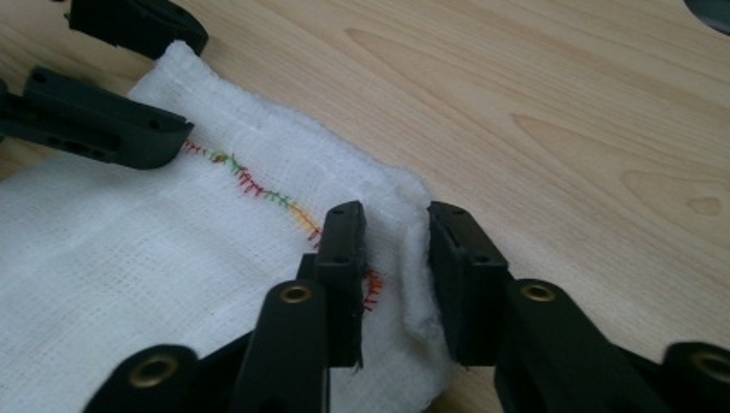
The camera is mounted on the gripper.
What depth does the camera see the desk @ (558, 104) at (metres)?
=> Somewhere near 0.132 m.
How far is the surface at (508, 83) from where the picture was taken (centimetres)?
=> Depth: 13.8 cm.
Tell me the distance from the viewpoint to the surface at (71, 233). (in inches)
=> About 3.8 in from the camera.
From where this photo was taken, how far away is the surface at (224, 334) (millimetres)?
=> Looks like 84 mm.
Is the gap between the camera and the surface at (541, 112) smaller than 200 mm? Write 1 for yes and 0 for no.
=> 1
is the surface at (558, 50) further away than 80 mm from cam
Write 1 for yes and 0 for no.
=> 1
